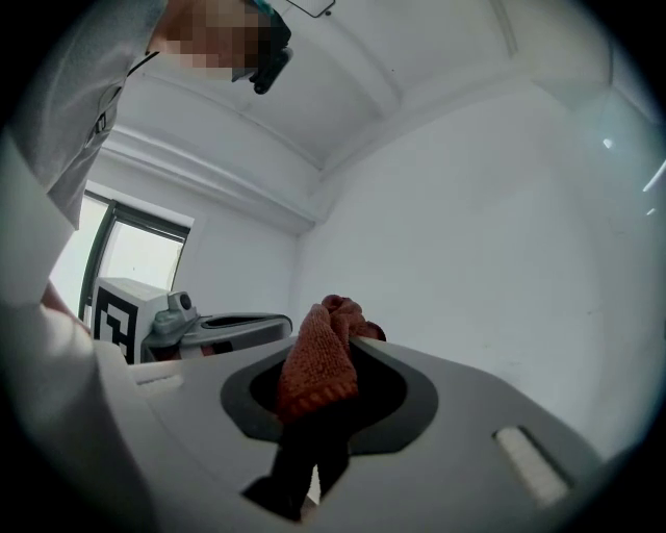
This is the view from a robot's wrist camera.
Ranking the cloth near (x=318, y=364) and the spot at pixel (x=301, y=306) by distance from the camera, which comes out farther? the spot at pixel (x=301, y=306)
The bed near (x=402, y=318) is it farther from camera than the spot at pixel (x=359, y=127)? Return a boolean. I can't tell, because I don't see any bed.
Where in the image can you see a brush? I don't see a brush.
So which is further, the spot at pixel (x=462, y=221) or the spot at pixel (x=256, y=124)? the spot at pixel (x=256, y=124)
